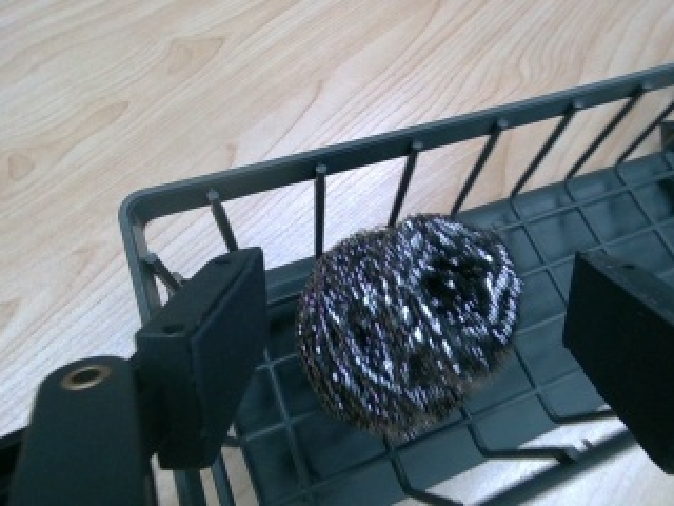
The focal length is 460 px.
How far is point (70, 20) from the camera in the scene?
0.878ft

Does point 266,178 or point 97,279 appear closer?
point 266,178

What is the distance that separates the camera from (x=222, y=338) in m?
0.076

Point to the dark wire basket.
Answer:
(514, 127)

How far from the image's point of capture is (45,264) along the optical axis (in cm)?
20.9

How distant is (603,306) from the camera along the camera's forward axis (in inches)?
3.18

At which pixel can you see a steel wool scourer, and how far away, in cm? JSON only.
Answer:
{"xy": [405, 317], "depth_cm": 9.9}

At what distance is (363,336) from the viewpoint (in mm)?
105

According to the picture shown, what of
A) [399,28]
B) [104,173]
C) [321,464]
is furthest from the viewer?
[399,28]

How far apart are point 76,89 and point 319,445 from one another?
0.721 feet

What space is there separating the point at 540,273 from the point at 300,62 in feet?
0.584

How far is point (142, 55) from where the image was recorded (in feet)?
0.853

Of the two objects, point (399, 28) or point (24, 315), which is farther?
point (399, 28)

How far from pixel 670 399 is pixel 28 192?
0.833 ft

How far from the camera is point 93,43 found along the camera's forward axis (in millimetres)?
262

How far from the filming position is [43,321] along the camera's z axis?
0.198 metres

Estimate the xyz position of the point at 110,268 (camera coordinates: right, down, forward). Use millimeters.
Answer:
(-99, 7, 209)

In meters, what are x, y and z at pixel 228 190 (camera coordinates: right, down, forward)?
(-0.026, -0.015, 0.113)

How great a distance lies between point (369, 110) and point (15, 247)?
0.181 m
